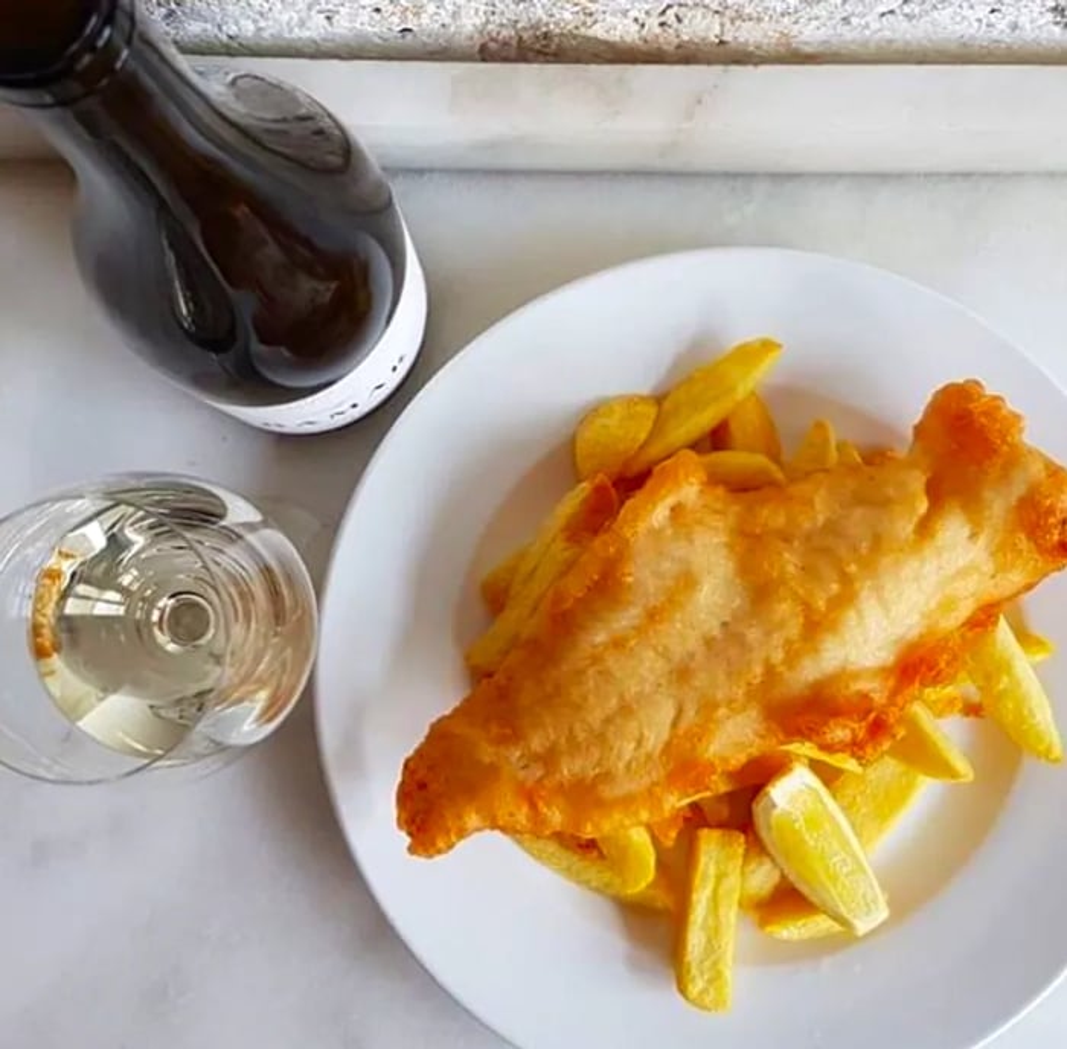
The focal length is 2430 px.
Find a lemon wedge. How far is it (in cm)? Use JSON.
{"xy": [819, 850], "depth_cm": 76.4}
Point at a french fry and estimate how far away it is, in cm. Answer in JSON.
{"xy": [544, 567], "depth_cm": 76.7}
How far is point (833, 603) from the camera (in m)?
0.730
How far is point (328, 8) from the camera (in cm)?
78.8
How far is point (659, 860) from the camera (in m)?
0.788
